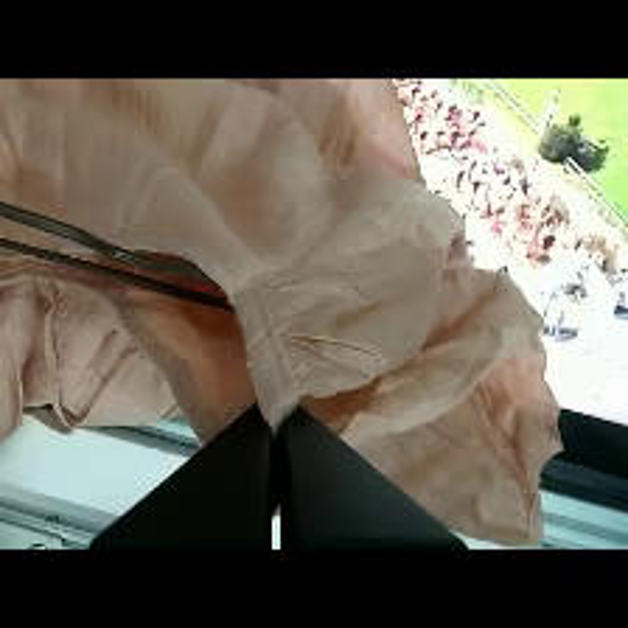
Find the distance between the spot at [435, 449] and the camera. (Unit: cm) 43.4 centimetres
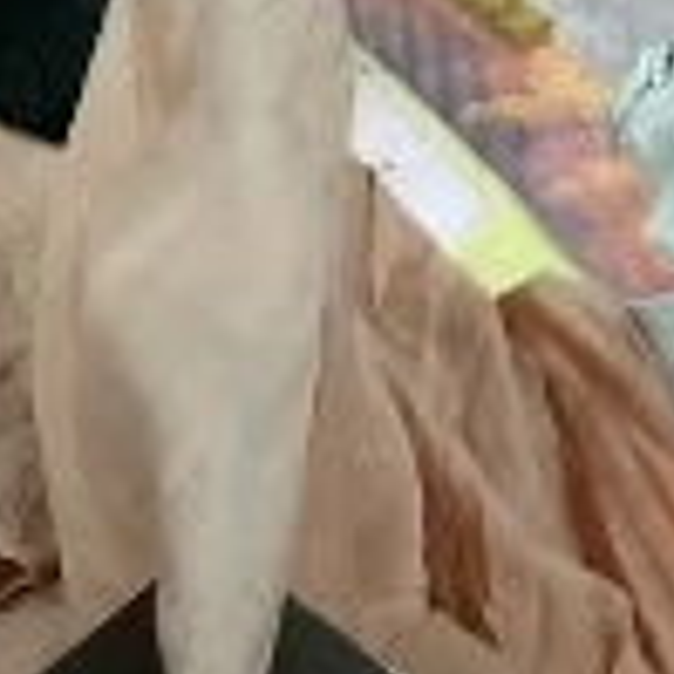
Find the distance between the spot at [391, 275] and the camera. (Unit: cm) 66.9 centimetres
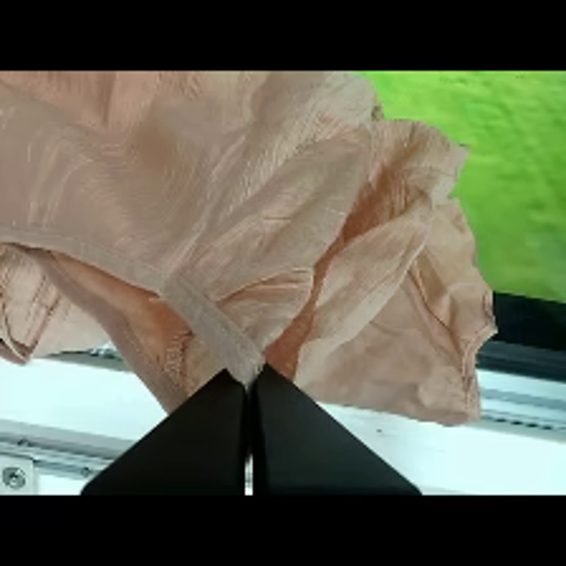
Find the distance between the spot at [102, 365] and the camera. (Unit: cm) 44.0 centimetres
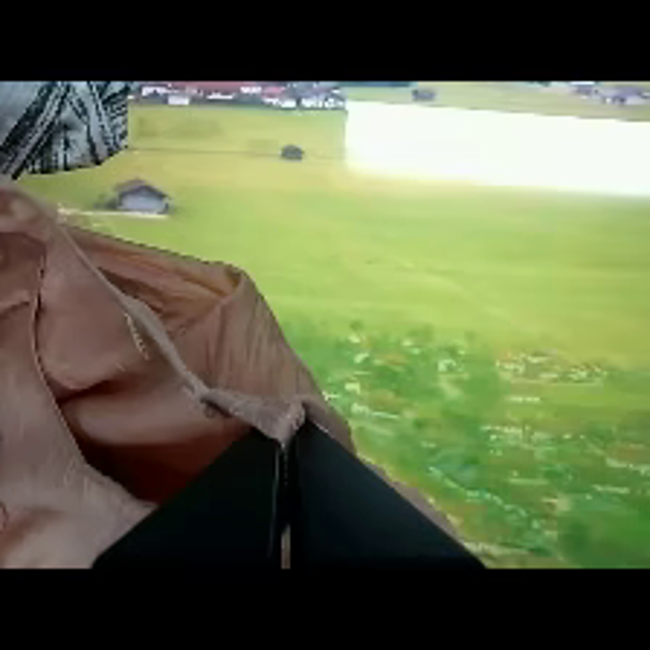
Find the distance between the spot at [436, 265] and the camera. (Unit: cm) 48.5 centimetres
